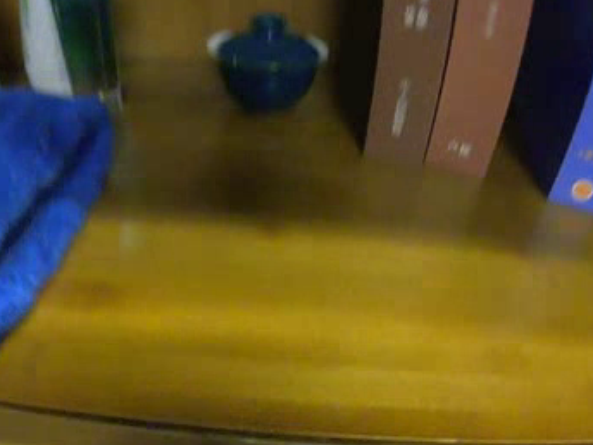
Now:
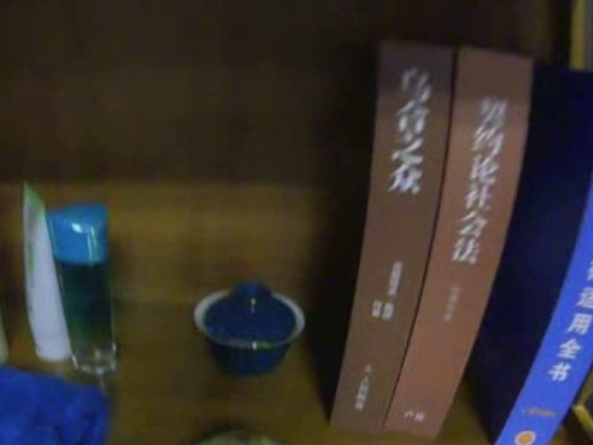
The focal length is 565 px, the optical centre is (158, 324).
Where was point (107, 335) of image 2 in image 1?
[111, 79]
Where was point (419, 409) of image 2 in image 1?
[464, 141]
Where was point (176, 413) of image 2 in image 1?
[190, 146]
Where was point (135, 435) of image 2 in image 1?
[144, 167]
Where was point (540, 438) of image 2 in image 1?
out of view
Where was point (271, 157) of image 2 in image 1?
out of view
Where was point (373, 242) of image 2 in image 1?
out of view
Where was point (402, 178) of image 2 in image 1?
out of view
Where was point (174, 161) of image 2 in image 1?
out of view
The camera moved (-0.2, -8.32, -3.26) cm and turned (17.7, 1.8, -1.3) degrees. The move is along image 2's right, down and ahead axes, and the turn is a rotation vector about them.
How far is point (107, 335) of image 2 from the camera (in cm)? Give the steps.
Match in image 1: (111, 79)
Lens distortion: too large to triangulate
Estimated depth ≈ 40.0 cm
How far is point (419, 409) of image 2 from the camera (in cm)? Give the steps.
Match in image 1: (464, 141)
Lens distortion: too large to triangulate
Estimated depth ≈ 32.3 cm
